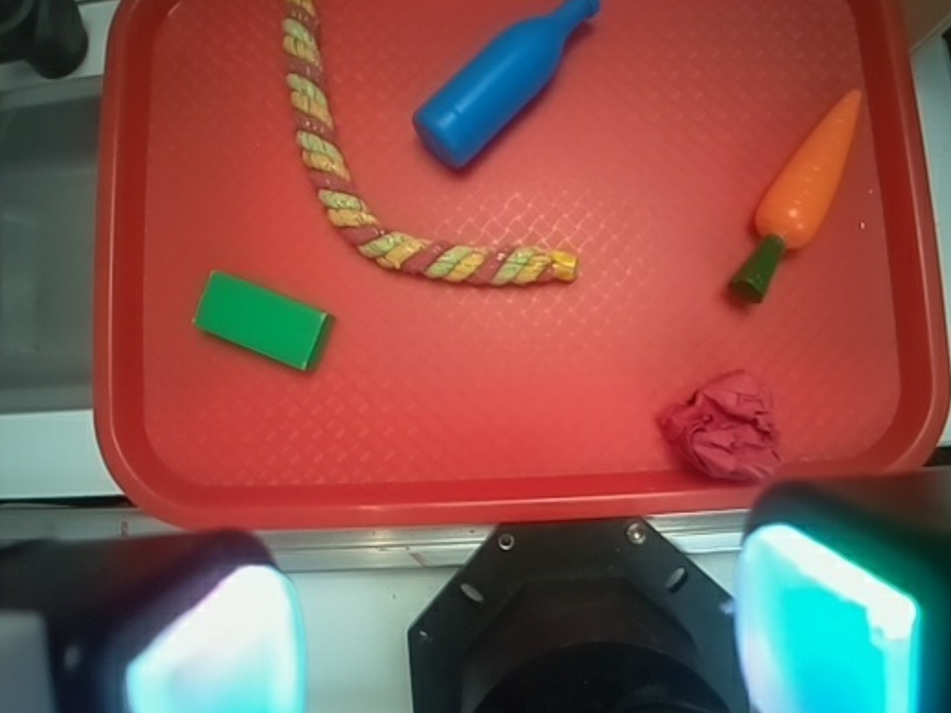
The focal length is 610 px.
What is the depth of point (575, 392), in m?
0.290
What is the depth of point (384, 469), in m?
0.286
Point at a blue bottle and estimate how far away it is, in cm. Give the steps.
Location: (503, 76)
Edges: (486, 44), (537, 95)
Apparent size = √((537 − 486)² + (95 − 44)²) = 72 px
Real size ≈ 3.3 cm
Distance from the camera = focal length × real size / apparent size = 610 × 3.3 / 72 = 28.0 cm
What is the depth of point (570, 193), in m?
0.299
